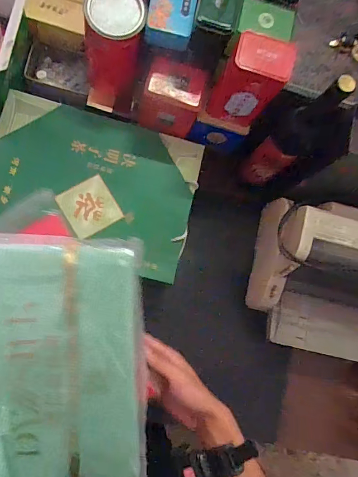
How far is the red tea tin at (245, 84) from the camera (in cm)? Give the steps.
Edges: (274, 38), (231, 123)
Physical size ~ 14.9 cm
Size in pixels = sqrt((274 - 231)**2 + (123 - 38)**2) = 95 px
Focal length ~ 350 px
Distance = focal length * physical size / size in pixels = 350 * 14.9 / 95 = 54.9 cm
